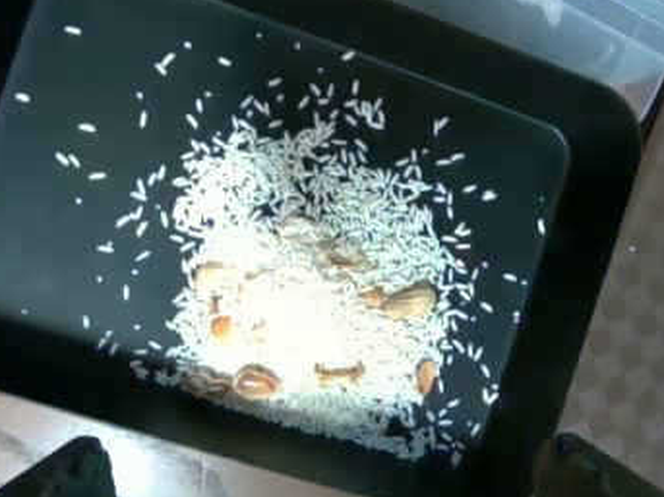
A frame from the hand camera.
From where the picture was taken, the surface at (333,366) is about 27.6 centimeters away.
From the lens, the surface at (572,229) is about 28.3 centimeters away.
In this image, the depth of the surface at (200,165) is roughly 27.0 centimeters.
From where the picture was taken, the surface at (221,39) is about 27.1 centimeters away.
The range from the camera to the surface at (543,306) is 28.5 centimeters.
The actual distance between the surface at (430,327) and the surface at (572,229) is close to 7.7 centimeters.
The Euclidean distance from the surface at (200,165) to the surface at (543,306) measures 16.5 centimeters.
